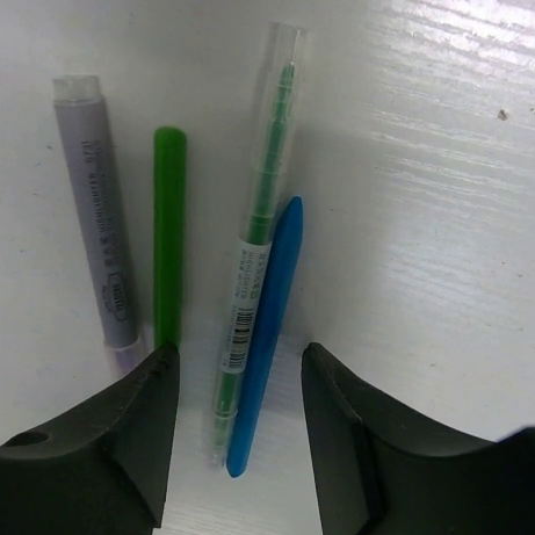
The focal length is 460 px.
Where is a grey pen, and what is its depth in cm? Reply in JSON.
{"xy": [79, 99], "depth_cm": 11.9}
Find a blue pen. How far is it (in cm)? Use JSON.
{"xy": [288, 237], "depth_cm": 12.7}
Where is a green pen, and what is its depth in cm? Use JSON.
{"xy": [168, 173], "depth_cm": 12.2}
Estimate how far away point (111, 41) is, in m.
0.110
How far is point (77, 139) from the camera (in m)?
0.123
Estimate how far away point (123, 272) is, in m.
0.143
